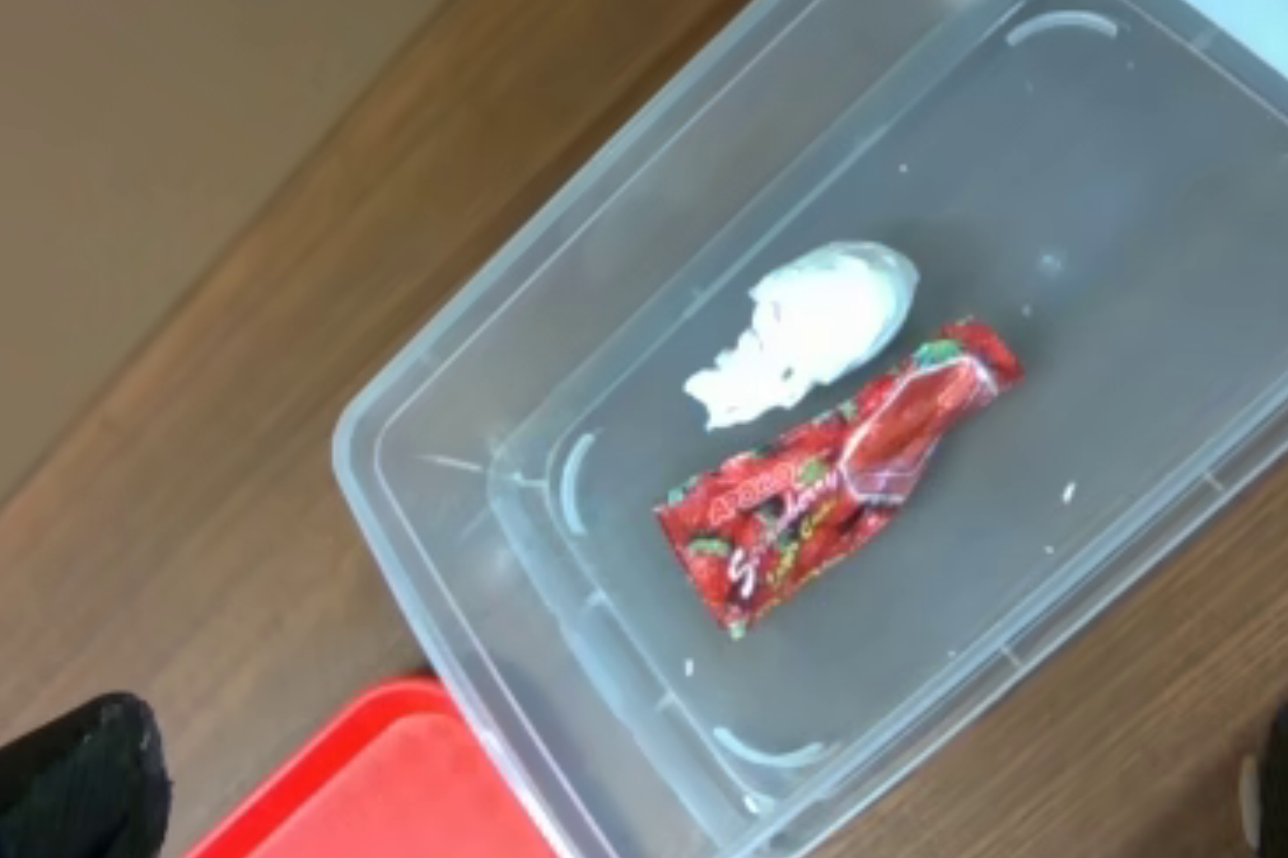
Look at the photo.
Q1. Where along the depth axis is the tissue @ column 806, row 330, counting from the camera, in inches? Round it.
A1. Looks like 15 in.

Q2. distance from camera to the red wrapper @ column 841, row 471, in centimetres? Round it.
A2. About 39 cm.

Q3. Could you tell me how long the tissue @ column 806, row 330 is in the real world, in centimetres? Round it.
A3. Maybe 9 cm.

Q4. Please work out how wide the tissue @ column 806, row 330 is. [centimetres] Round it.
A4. Around 4 cm, I'd say.

